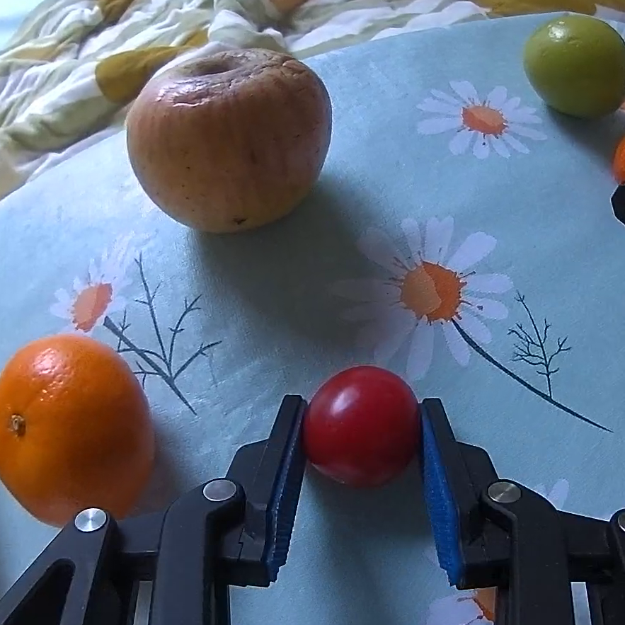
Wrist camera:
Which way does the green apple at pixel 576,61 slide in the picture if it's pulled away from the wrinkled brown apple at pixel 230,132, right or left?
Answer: right
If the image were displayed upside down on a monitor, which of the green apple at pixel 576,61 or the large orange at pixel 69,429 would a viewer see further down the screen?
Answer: the green apple
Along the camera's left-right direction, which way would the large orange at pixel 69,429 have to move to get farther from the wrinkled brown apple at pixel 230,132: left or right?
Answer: left
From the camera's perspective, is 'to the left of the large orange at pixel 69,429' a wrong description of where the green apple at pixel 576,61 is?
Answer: yes
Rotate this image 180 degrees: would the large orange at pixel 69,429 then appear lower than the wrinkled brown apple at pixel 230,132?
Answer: no
